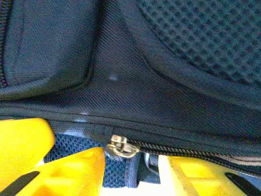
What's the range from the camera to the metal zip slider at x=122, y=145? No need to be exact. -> ~8 centimetres
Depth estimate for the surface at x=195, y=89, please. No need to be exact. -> ~7 centimetres
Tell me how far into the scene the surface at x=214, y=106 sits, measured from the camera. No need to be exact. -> ~7 centimetres
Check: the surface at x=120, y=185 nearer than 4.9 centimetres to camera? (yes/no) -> No
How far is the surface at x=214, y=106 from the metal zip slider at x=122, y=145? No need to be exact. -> ~5 centimetres
